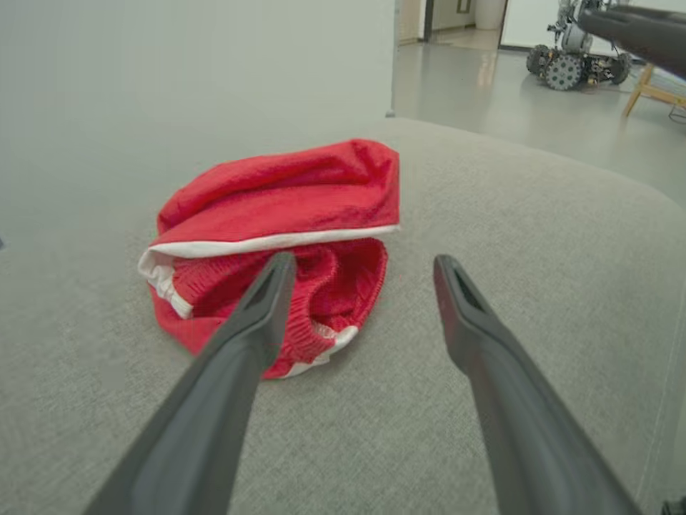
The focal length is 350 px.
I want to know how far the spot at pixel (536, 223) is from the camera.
31.7 centimeters

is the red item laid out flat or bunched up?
It's loosely folded and bunched up.

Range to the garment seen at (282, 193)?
21.8 centimeters

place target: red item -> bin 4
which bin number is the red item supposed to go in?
It should go in bin 4.

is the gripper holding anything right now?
No, nothing

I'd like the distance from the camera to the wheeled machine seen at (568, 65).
213.2 centimeters

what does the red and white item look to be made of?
Soft fabric

